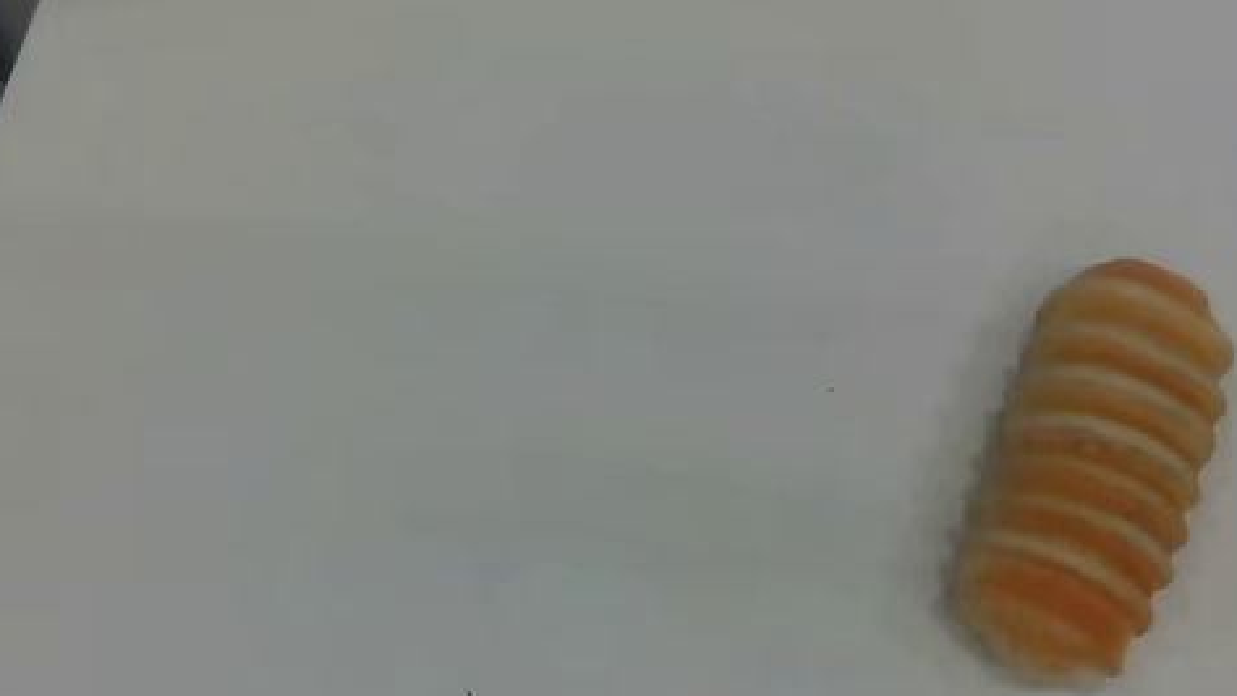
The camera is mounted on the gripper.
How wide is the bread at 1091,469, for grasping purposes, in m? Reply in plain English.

The bread at 1091,469 is roughly 0.063m across.

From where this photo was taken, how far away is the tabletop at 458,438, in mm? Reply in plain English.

From the lens, the tabletop at 458,438 is about 538mm away.

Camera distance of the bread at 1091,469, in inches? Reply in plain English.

The bread at 1091,469 sits 18.8in from the camera.

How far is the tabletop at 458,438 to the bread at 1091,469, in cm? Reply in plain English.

The Euclidean distance from the tabletop at 458,438 to the bread at 1091,469 measures 20.2cm.

